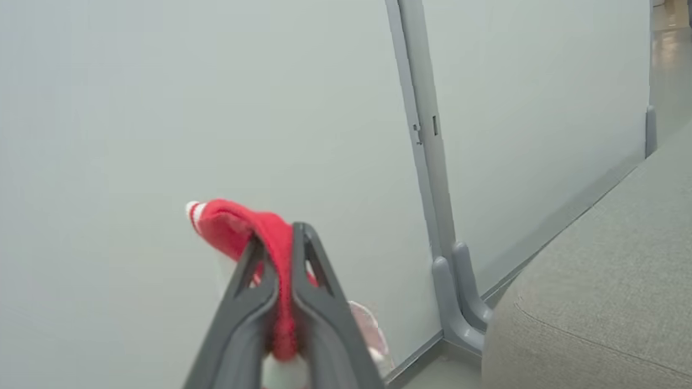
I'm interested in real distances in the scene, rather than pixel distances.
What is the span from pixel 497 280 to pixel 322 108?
610 millimetres

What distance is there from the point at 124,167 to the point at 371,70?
401 millimetres

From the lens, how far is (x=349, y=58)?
0.626 metres

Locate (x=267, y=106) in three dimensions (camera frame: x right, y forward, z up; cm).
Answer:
(-10.3, 54.2, 11.9)

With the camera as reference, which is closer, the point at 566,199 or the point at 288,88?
the point at 288,88

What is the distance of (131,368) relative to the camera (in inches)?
18.05

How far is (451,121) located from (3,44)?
2.232 feet

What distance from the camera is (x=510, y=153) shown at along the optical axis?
92.2 cm

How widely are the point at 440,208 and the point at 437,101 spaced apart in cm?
19.7

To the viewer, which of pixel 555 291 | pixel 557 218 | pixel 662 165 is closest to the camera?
pixel 555 291

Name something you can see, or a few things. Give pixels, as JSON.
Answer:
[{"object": "jersey", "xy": [229, 223]}]

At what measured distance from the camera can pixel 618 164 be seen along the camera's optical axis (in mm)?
1285

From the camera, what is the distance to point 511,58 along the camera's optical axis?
0.871 meters

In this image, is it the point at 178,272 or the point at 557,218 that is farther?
the point at 557,218

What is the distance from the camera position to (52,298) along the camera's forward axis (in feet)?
1.284

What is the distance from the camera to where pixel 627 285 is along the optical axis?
48.0 cm

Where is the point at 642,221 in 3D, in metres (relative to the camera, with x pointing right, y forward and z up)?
(0.375, 0.579, -0.035)

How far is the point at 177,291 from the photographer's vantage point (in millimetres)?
489
